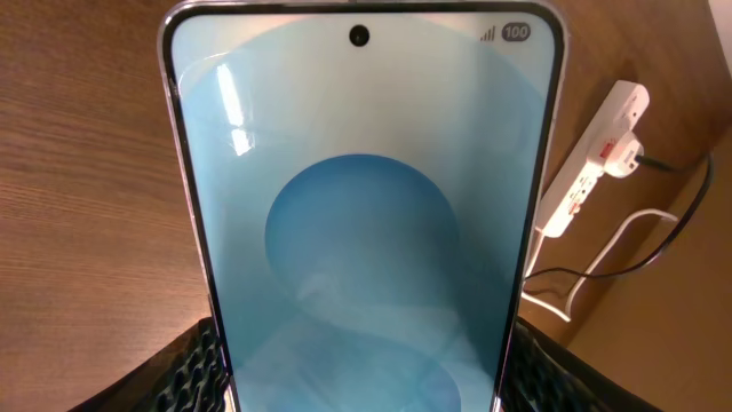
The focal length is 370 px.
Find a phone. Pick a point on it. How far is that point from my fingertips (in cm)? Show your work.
Where the fingertips would meet: at (363, 337), depth ≈ 9.5 cm
Phone: at (361, 112), depth ≈ 7.0 cm
Ahead = object depth − fingertip depth = 7.0 − 9.5 = -2.5 cm
Right of the fingertips ≈ 0.0 cm
Down from the fingertips ≈ -5.1 cm
Distance = √(ahead² + right² + down²) = √((-2.5)² + 0.0² + (-5.1)²) = 5.7 cm
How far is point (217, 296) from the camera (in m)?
0.09
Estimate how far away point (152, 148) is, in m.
0.23
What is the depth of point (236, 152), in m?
0.07
